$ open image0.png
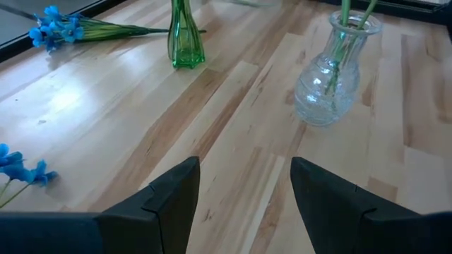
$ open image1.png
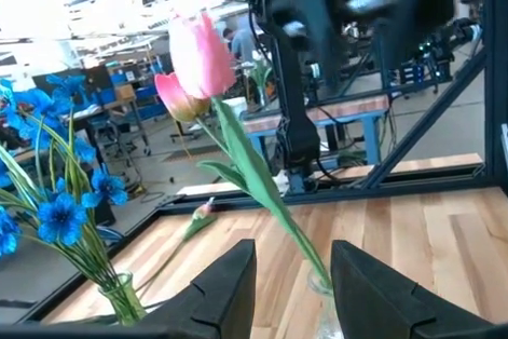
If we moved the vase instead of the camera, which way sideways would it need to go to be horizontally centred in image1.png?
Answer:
right
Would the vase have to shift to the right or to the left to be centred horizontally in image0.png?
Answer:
left
